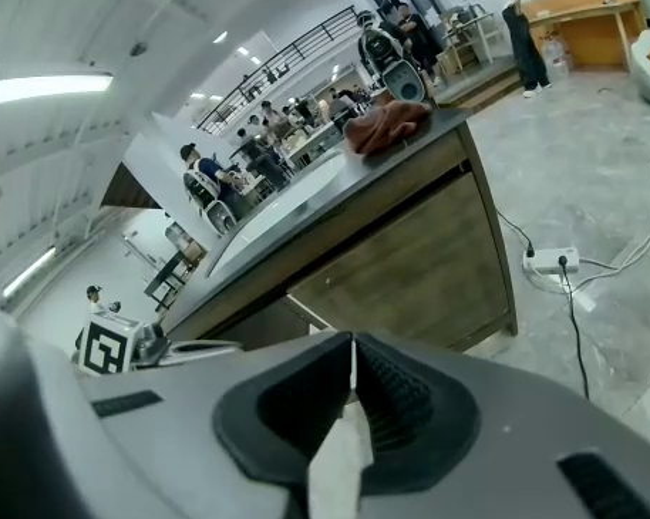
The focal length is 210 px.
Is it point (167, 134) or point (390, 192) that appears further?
point (167, 134)

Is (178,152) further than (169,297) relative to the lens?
No

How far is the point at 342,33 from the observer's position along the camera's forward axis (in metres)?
3.980

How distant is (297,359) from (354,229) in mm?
240

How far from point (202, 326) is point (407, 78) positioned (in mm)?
2372

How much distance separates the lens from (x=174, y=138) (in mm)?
2704

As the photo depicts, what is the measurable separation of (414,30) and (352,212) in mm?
4715

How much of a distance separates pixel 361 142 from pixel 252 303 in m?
0.326

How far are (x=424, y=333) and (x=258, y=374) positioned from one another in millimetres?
496

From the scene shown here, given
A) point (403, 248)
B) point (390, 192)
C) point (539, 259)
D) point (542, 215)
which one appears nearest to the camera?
point (390, 192)

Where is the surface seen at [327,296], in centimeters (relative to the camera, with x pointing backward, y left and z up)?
(-38.5, -0.4, -6.6)

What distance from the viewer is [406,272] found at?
0.358m

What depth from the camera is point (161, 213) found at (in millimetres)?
4595

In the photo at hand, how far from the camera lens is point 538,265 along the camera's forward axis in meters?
0.584

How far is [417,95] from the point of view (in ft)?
5.244

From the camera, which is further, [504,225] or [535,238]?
[504,225]

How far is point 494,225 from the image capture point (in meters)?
0.304

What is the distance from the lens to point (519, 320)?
0.567m

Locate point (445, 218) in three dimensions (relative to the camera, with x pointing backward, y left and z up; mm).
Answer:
(-297, -187, 61)

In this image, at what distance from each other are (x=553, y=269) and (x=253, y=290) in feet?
3.167

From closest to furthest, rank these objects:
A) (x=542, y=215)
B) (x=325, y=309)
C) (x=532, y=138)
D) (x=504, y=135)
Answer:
(x=325, y=309) → (x=542, y=215) → (x=532, y=138) → (x=504, y=135)

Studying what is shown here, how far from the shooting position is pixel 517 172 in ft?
3.024

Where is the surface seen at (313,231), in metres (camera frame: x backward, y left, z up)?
(-0.302, 0.016, 0.040)
